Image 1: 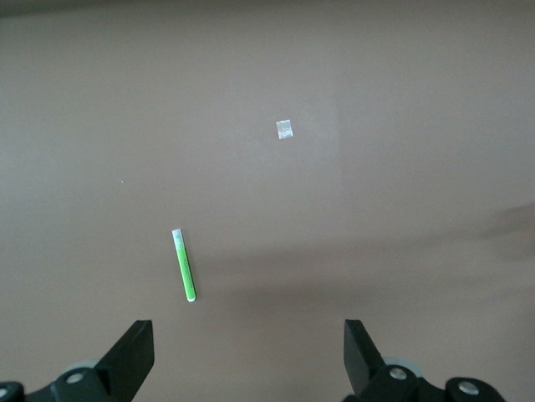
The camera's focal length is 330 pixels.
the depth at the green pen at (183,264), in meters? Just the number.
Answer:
0.574
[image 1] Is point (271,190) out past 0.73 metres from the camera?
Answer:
No
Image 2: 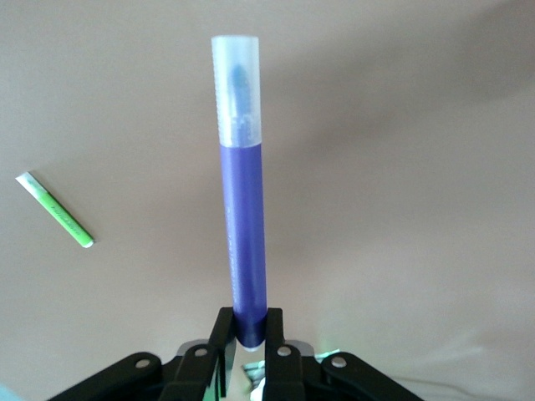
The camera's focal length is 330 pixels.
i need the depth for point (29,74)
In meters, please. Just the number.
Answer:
0.366
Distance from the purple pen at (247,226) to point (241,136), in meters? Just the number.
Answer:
0.035
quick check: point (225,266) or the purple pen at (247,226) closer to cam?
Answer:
purple pen at (247,226)
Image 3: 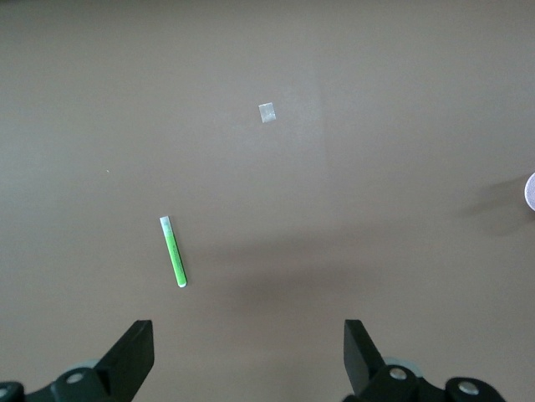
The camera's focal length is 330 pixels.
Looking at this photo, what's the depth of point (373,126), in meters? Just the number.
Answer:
0.548
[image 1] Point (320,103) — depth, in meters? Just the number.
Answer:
0.550
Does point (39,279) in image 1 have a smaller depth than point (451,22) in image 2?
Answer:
No
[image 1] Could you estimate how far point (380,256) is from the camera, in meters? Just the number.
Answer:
0.563
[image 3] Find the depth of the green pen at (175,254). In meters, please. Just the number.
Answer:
0.582
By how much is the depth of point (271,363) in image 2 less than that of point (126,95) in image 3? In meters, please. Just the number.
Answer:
0.452
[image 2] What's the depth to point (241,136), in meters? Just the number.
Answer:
0.118
